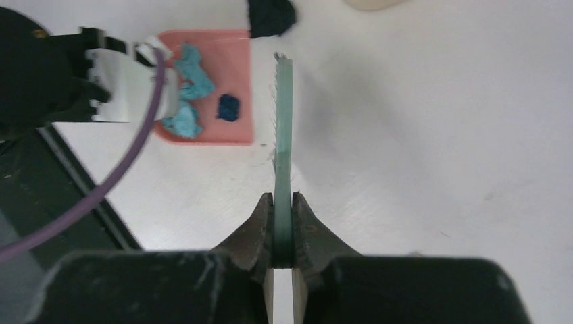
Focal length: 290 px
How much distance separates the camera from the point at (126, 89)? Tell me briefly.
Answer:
Roughly 22.3 cm.
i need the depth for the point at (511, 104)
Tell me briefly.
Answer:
Around 32.3 cm.
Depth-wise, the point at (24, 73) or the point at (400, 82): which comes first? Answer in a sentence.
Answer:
The point at (24, 73) is nearer.
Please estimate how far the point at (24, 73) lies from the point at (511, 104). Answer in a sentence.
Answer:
That's roughly 43.2 cm.
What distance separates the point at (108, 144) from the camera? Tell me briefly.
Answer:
Estimated at 40.8 cm.
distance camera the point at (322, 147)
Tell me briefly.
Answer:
Looks like 36.1 cm.
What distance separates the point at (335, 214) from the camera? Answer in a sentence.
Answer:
It's roughly 36.5 cm from the lens.
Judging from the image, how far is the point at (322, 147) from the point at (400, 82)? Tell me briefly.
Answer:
~11.9 cm
